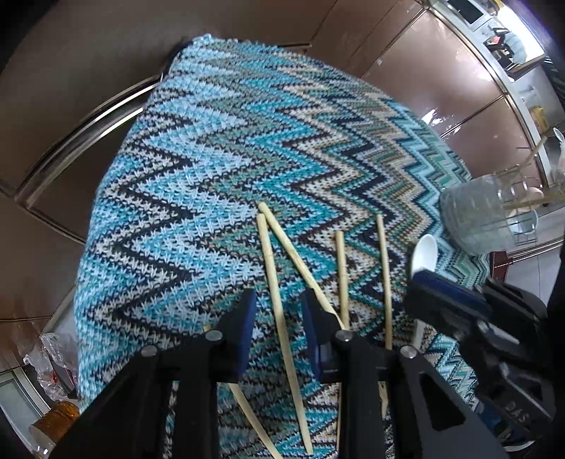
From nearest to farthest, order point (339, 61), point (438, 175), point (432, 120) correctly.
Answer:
point (438, 175) → point (339, 61) → point (432, 120)

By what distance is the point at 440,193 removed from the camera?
0.238 meters

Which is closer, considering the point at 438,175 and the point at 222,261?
the point at 222,261

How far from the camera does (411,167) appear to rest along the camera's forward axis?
0.737ft

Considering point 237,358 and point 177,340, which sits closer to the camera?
point 237,358

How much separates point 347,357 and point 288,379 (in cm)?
8.1

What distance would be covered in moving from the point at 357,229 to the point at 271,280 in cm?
8.4

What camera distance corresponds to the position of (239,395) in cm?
10.7

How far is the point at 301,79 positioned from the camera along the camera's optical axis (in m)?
0.194

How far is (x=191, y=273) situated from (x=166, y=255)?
1.9cm

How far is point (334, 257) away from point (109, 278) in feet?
0.504

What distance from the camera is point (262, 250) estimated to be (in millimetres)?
138

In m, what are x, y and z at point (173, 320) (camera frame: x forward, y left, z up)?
(0.109, 0.062, -0.048)

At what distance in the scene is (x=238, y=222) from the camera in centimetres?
13.7

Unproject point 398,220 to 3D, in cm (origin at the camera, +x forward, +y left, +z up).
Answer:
(19.0, -11.7, 1.7)

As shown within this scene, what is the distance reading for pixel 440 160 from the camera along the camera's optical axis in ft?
0.892

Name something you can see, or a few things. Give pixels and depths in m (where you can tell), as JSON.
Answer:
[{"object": "blue zigzag knit cloth", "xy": [219, 148], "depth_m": 0.144}, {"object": "plastic bag", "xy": [56, 358]}, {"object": "white spoon", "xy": [426, 252], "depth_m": 0.177}, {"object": "clear holder", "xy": [494, 215]}]

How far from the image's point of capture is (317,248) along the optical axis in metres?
0.152
